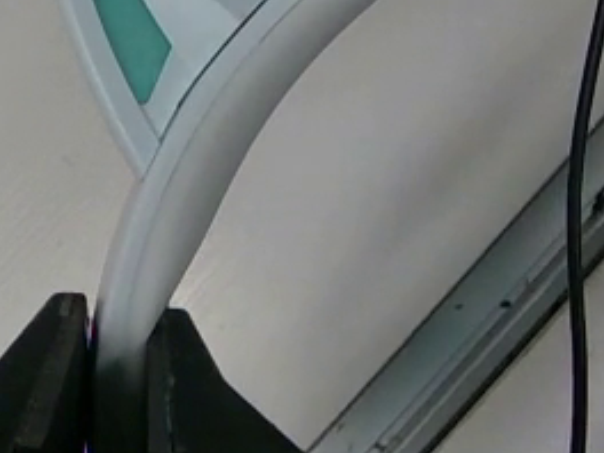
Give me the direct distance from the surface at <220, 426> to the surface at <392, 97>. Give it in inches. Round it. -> The straight-line distance between the surface at <220, 426> and the surface at <392, 97> is 15 inches.
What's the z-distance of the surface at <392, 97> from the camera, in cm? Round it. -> From the lens, the surface at <392, 97> is about 46 centimeters away.
